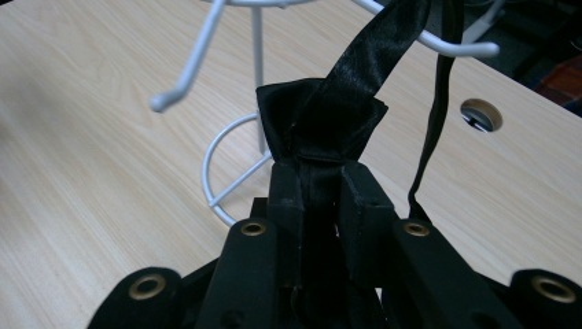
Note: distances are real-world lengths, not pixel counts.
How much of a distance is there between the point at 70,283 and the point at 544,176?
1.509 ft

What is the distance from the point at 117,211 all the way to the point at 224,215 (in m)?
0.10

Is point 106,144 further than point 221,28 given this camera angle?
No

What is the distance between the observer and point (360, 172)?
0.302 ft

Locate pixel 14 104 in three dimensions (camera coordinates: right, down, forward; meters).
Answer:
(-0.298, -0.064, 0.321)

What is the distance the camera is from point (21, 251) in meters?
0.25

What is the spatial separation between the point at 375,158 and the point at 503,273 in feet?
0.50

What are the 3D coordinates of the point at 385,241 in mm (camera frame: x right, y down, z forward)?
(24, 20, 76)

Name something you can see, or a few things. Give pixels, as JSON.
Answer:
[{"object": "black satin bow tie", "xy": [323, 119]}, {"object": "strap", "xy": [433, 124]}, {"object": "white hook", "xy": [460, 50]}]

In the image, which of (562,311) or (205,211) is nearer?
(562,311)

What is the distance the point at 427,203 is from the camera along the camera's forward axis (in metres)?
0.29

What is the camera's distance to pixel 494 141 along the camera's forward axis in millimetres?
330

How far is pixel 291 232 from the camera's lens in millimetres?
76

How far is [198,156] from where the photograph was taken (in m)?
0.30

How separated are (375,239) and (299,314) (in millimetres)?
34

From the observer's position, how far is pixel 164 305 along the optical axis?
0.05m

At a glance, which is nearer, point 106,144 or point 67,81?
point 106,144

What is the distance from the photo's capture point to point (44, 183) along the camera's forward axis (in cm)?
28.0
